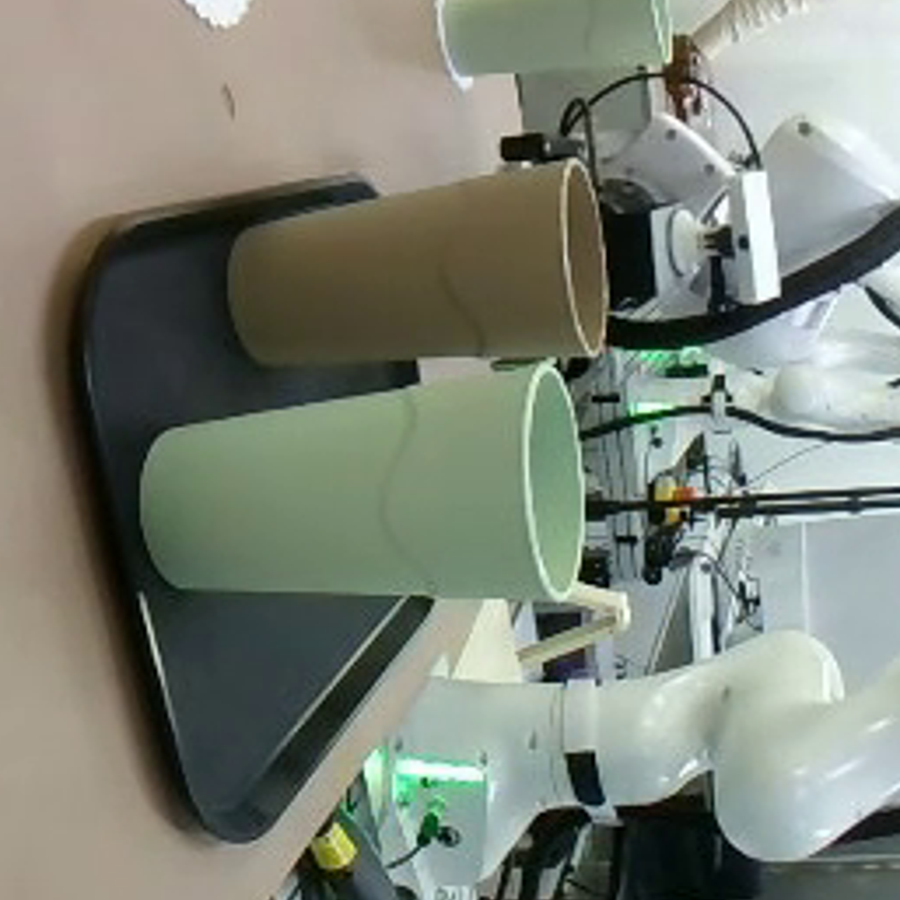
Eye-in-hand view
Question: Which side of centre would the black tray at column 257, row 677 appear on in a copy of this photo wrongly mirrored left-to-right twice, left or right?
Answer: Left.

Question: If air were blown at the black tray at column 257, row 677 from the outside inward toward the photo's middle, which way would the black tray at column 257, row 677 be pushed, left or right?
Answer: Right.

